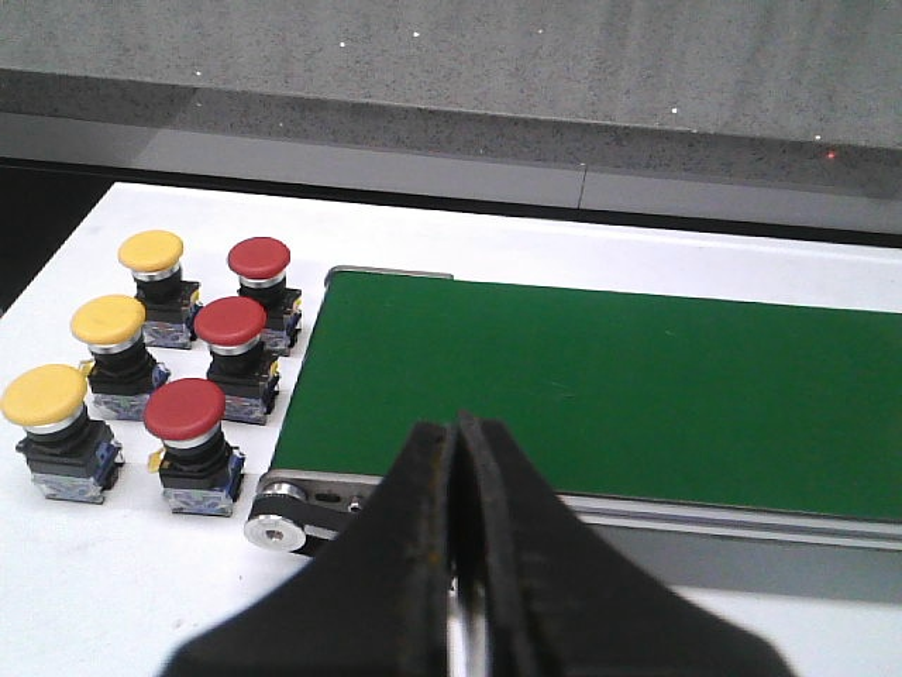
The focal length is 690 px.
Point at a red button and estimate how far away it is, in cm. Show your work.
Location: (186, 408)
Edge pixels: (145, 409), (224, 409)
Span in pixels = 224 − 145 = 79 px
Physical span ≈ 3.7 cm
Distance = focal length × physical span / span in pixels = 690 × 3.7 / 79 = 32.3 cm
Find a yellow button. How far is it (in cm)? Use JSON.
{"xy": [45, 395], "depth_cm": 33.9}
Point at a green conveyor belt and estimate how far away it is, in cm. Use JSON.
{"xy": [640, 395], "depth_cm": 36.5}
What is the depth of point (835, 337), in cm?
40.7
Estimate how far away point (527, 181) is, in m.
0.588
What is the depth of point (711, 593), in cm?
36.0
